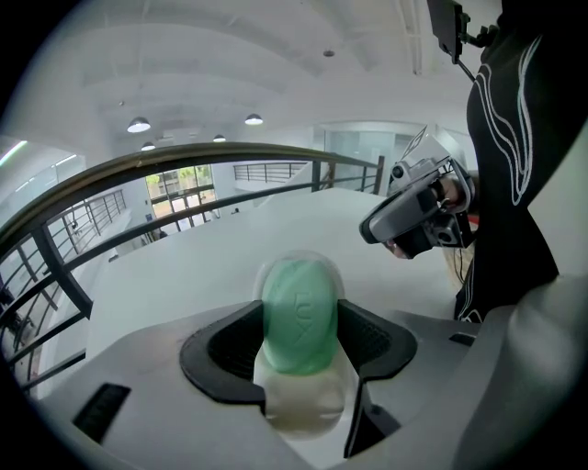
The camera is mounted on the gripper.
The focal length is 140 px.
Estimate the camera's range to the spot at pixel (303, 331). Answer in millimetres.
The spot at pixel (303, 331) sits about 77 millimetres away.
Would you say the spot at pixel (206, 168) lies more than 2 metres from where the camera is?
yes
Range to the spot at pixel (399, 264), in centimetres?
It's roughly 24.5 centimetres from the lens.
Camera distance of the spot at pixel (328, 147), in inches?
Depth: 180.3 inches.
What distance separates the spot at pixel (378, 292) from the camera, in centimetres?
Close to 18.8 centimetres.
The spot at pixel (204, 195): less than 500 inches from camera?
yes
